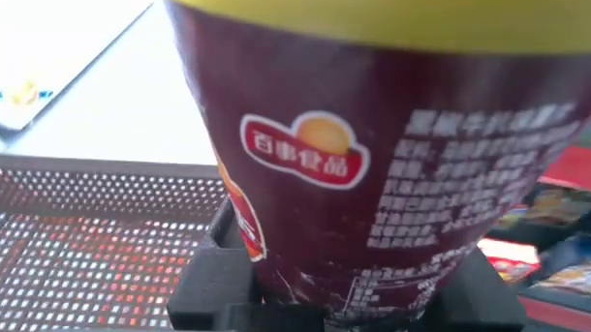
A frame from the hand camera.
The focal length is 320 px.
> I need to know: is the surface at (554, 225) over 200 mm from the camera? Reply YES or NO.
YES
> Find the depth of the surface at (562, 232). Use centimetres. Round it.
Roughly 37 cm.
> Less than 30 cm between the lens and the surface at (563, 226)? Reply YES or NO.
NO
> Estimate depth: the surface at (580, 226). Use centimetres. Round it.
Looks like 36 cm.
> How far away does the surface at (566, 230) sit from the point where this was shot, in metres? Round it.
It's roughly 0.37 m from the lens.
